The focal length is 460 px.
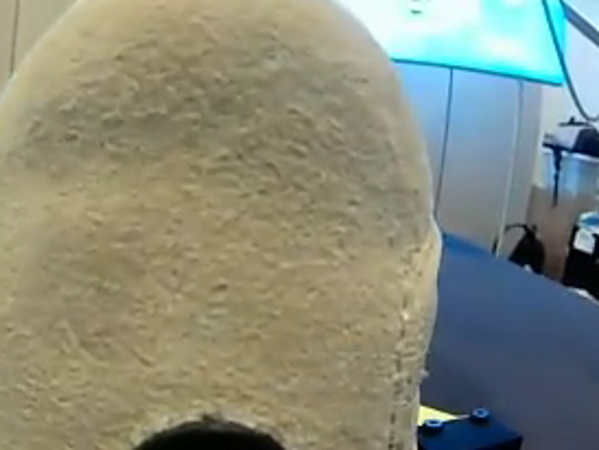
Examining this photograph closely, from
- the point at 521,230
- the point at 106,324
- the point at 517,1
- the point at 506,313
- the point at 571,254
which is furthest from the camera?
the point at 521,230

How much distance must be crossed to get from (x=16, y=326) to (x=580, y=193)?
3.031m

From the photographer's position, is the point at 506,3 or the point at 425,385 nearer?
the point at 425,385

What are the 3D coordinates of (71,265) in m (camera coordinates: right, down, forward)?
(-0.023, 0.004, 0.043)

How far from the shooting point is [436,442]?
0.256 feet

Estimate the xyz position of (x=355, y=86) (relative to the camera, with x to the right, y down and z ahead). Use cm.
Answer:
(0.6, -1.5, 4.8)

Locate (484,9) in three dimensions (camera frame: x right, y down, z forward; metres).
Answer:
(0.836, -0.885, 1.717)

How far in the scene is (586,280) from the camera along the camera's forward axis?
2181 mm

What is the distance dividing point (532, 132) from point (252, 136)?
3135 millimetres

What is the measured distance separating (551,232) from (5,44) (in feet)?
10.910

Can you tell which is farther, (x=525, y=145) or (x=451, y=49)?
(x=525, y=145)

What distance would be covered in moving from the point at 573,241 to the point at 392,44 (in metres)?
1.511

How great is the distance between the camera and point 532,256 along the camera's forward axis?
2484 millimetres

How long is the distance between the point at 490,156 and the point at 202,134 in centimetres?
282.9

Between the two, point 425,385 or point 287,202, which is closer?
point 287,202

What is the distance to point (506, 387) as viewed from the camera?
0.668 feet

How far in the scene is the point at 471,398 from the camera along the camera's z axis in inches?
7.60

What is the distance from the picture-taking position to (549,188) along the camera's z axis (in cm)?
266.6

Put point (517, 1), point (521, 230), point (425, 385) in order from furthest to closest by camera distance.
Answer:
1. point (521, 230)
2. point (517, 1)
3. point (425, 385)

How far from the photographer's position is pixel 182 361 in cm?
4.5

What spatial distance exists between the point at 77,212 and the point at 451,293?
12.74 inches

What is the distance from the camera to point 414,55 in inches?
71.91

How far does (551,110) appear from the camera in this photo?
106.88 inches
